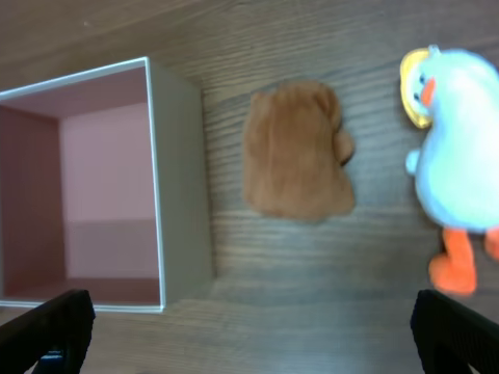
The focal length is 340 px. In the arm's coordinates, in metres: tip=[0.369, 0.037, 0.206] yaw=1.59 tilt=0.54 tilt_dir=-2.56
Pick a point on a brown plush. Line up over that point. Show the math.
Brown plush: pixel (297, 144)
Spot straight below the gripper: (322, 230)
Error right in the image ≈ -0.008 m
Error up in the image ≈ 0.065 m
Image right, in the arm's axes = (cos(yaw), sin(yaw)) = (cos(1.59), sin(1.59)) = (-0.019, 1.000)
Image up, in the arm's axes = (-sin(yaw), cos(yaw)) = (-1.000, -0.019)
Move = error right · image right + error up · image up = -0.008 · (-0.019, 1.000) + 0.065 · (-1.000, -0.019) = (-0.065, -0.009) m
New position = tip + move = (0.369, 0.037) + (-0.065, -0.009) = (0.304, 0.028) m
Distance to move = √((-0.065)² + (-0.009)²) = 0.066 m
Lined up to begin with (within 0.02 m)? 0.066 ≥ 0.02, so no
